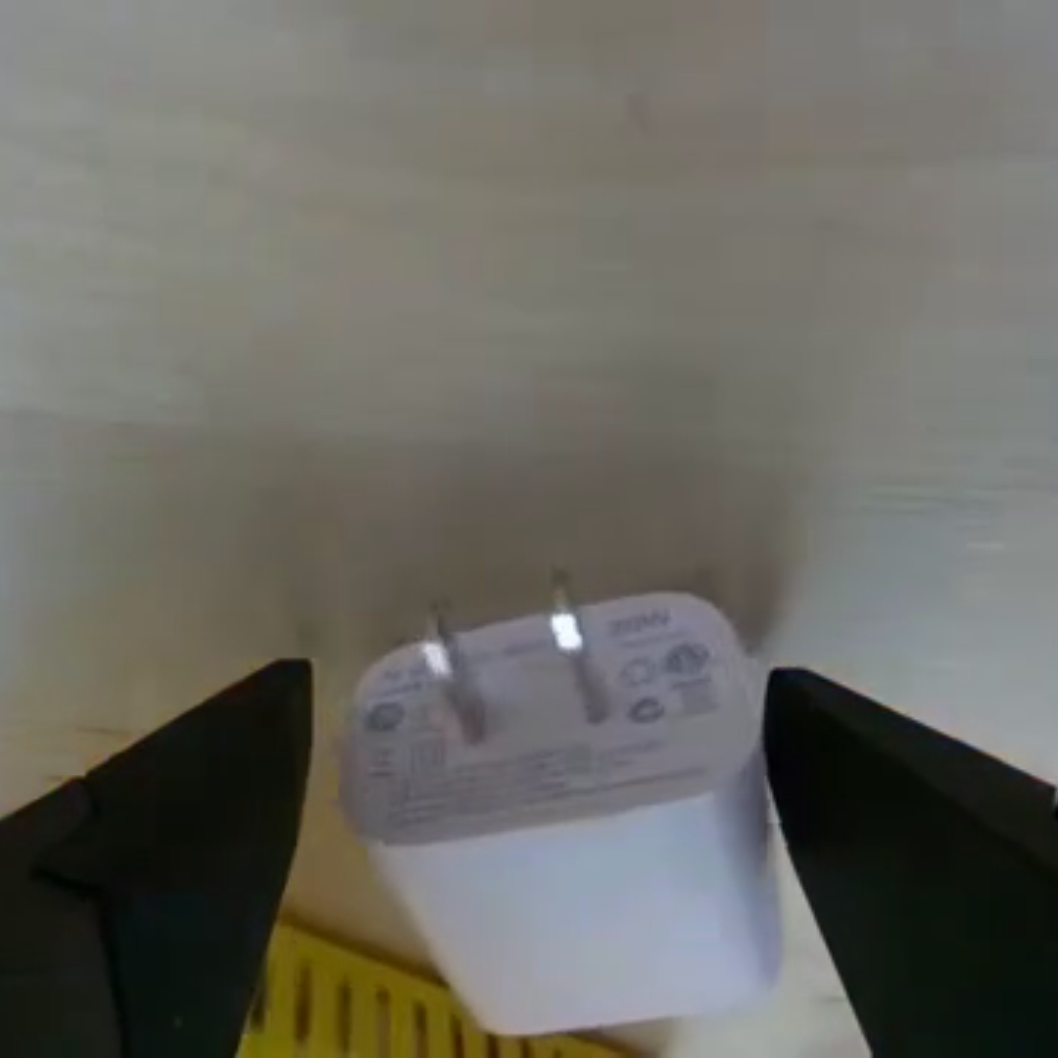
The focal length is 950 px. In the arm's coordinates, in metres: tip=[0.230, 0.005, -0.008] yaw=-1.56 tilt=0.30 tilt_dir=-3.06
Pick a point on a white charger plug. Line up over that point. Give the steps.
White charger plug: at (571, 794)
Going straight down, the gripper lands at: (534, 704)
Offset right in the picture: about 0.002 m
Offset up in the picture: about 0.008 m (measured in the arm's xy plane; from this camera angle, the point appears below the landing spot)
Picture right, in the arm's axes = (cos(yaw), sin(yaw)) = (cos(-1.56), sin(-1.56)) = (0.011, -1.000)
Picture up, in the arm's axes = (-sin(yaw), cos(yaw)) = (1.000, 0.011)
Move = offset right * picture right + offset up * picture up = 0.002 * (0.011, -1.000) + 0.008 * (1.000, 0.011) = (0.008, -0.002) m
Goal = tip + move = (0.230, 0.005) + (0.008, -0.002) = (0.238, 0.003) m
Distance to move = sqrt(0.008^2 + (-0.002)^2) = 0.008 m
Lined up to begin with (within 0.02 m)? 0.008 < 0.02, so yes
